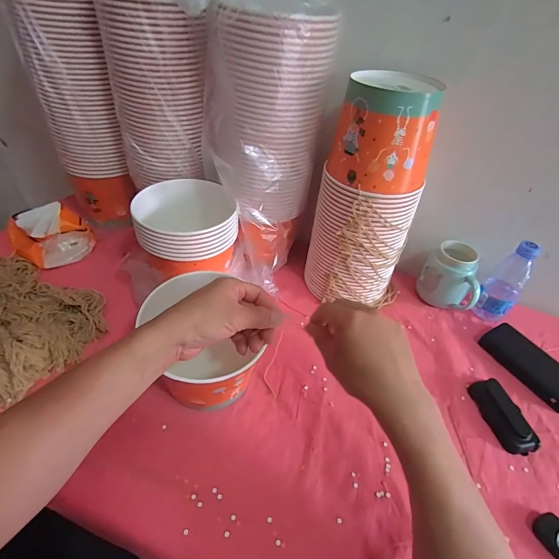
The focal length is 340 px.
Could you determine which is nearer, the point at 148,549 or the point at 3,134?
the point at 148,549

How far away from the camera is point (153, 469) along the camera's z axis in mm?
433

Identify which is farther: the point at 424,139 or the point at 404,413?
the point at 424,139

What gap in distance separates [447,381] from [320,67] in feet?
1.648

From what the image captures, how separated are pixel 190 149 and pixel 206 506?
1.749 feet

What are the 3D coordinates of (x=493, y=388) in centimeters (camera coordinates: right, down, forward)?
(33.3, 16.9, 53.6)

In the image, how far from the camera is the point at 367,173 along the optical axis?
0.491 m

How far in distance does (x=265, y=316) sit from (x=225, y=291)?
0.181ft

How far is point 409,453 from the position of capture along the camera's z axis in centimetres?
30.3

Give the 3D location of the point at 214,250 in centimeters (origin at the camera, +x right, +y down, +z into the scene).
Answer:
(-10.3, -4.7, 54.9)

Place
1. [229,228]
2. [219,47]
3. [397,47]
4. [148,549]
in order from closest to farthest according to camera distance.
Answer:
[148,549] < [219,47] < [229,228] < [397,47]

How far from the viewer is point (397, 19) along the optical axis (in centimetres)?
91.6

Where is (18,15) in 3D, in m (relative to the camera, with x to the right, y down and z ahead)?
(-0.392, -0.395, 0.517)

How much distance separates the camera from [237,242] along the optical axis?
597 mm

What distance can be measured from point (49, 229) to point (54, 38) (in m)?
0.321

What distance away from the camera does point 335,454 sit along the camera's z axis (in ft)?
1.520

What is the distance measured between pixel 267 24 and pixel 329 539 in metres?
0.602

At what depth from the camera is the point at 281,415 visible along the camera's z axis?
493 mm

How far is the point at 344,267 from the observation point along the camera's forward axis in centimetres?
59.4

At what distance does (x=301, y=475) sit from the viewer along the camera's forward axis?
44.2 centimetres

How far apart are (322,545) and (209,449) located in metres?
0.174

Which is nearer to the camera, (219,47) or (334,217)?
(219,47)

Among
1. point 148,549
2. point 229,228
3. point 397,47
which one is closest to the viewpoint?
point 148,549
